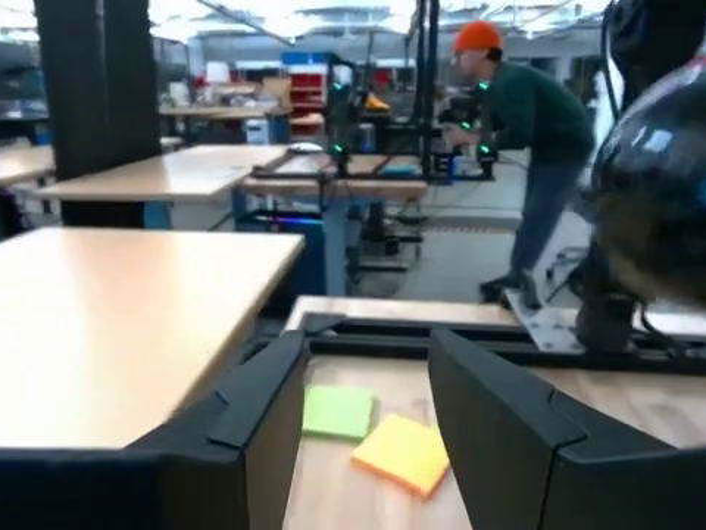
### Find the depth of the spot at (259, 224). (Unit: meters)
2.26

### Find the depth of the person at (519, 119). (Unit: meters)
2.13

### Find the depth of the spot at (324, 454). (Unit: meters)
0.43

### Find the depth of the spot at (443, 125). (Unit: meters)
2.20

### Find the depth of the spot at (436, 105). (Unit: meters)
2.20

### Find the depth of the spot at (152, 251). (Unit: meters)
1.06

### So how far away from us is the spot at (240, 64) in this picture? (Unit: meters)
4.73

